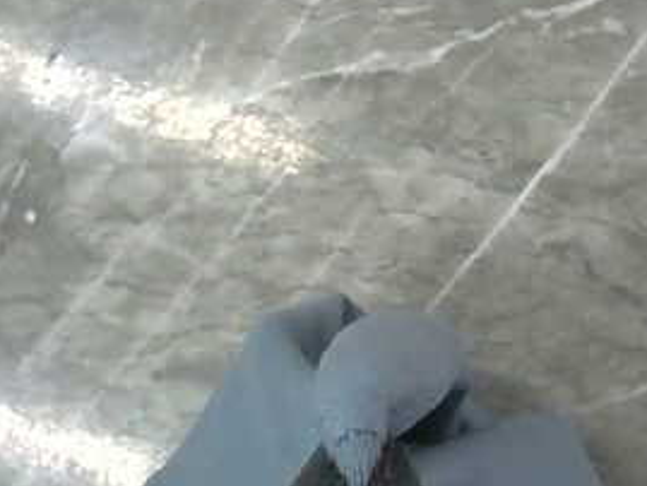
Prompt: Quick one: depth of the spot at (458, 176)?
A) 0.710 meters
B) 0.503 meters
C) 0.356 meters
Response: C

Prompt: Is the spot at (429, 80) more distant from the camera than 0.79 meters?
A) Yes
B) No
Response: B

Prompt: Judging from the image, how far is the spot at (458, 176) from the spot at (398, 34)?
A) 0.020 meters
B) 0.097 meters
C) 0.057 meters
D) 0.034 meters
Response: C

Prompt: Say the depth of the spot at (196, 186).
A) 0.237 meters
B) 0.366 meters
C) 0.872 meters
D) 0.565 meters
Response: B

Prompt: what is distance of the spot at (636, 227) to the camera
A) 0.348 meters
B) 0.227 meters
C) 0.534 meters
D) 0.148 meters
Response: A

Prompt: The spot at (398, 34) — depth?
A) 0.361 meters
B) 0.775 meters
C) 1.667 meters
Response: A

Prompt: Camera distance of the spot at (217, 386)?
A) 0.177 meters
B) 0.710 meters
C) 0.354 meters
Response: C

